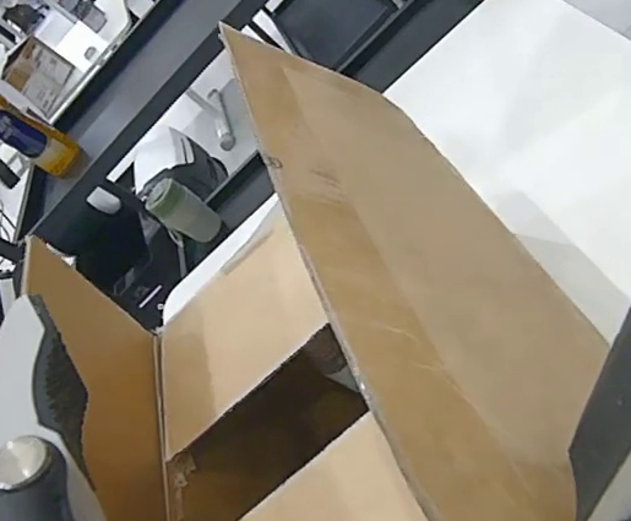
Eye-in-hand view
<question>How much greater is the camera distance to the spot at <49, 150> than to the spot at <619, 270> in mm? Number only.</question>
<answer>469</answer>
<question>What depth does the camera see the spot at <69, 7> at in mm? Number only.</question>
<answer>1690</answer>
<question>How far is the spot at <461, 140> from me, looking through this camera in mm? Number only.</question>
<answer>544</answer>
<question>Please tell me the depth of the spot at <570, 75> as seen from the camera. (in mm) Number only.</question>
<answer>482</answer>
